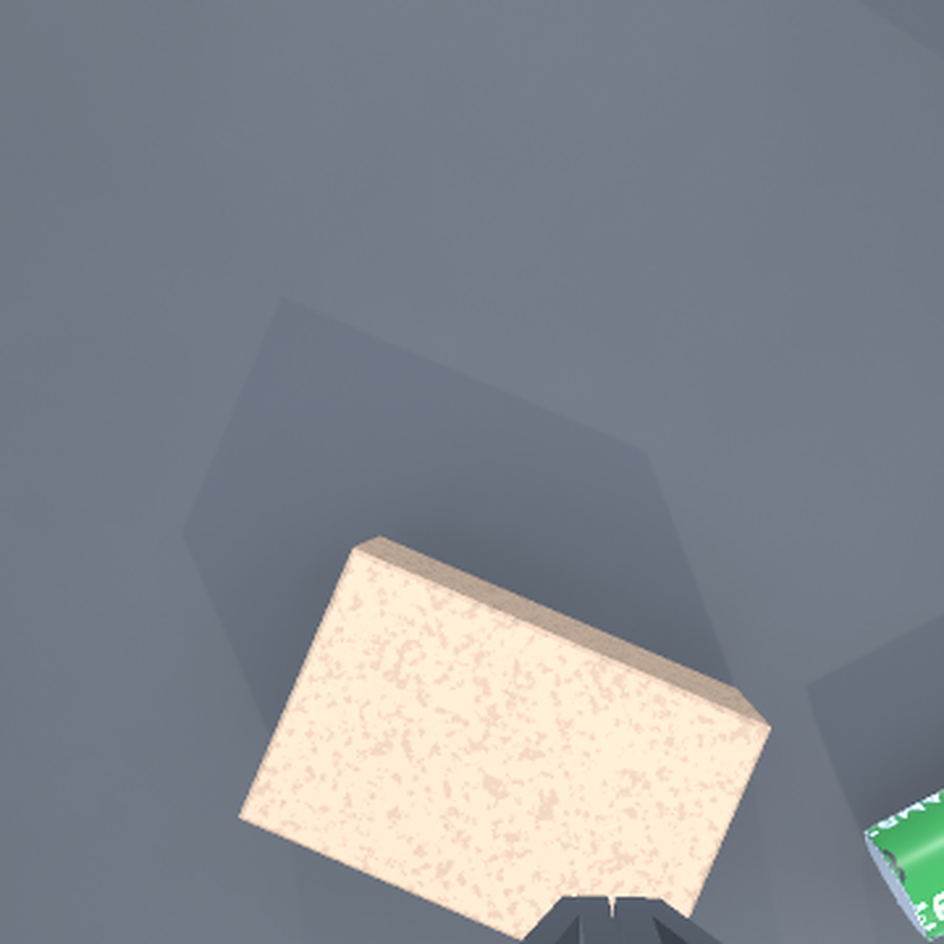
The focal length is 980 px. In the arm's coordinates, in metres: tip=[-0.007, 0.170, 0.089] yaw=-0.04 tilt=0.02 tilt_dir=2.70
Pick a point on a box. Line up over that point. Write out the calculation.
Box: pixel (499, 748)
Going straight down, the gripper lands at: (581, 749)
Gap right in the image: about -0.013 m
Gap up in the image: about -0.001 m
Image right, in the arm's axes = (cos(yaw), sin(yaw)) = (cos(-0.04), sin(-0.04)) = (0.999, -0.040)
Image up, in the arm's axes = (-sin(yaw), cos(yaw)) = (0.040, 0.999)
Move = gap right * image right + gap up * image up = -0.013 * (0.999, -0.040) + (-0.001) * (0.040, 0.999) = (-0.013, 0.000) m
Goal = tip + move = (-0.007, 0.170) + (-0.013, 0.000) = (-0.020, 0.170) m
Length of the move = sqrt((-0.013)^2 + 0.000^2) = 0.013 m
Lined up before the move (within 0.02 m)? 0.013 < 0.02, so yes
